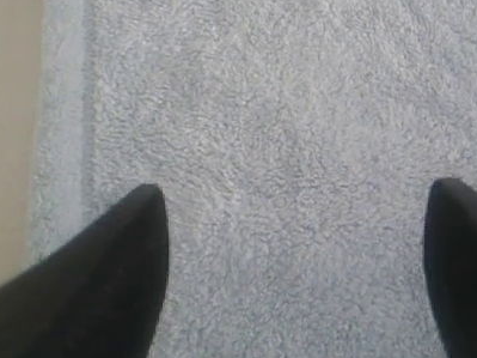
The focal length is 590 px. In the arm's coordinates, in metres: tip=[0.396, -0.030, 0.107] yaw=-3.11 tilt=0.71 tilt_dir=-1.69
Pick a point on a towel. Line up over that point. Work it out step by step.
Towel: pixel (292, 37)
Going straight down, the gripper lands at: (259, 276)
Offset right in the image ≈ 0.013 m
Offset up in the image ≈ 0.108 m
Image right, in the arm's axes = (cos(yaw), sin(yaw)) = (cos(-3.11), sin(-3.11)) = (-1.000, -0.032)
Image up, in the arm's axes = (-sin(yaw), cos(yaw)) = (0.032, -1.000)
Move = offset right × image right + offset up × image up = 0.013 × (-1.000, -0.032) + 0.108 × (0.032, -1.000) = (-0.010, -0.108) m
Goal = tip + move = (0.396, -0.030) + (-0.010, -0.108) = (0.386, -0.138) m
Distance to move = √((-0.010)² + (-0.108)²) = 0.108 m
Lined up already (within 0.02 m)? 0.108 ≥ 0.02, so no
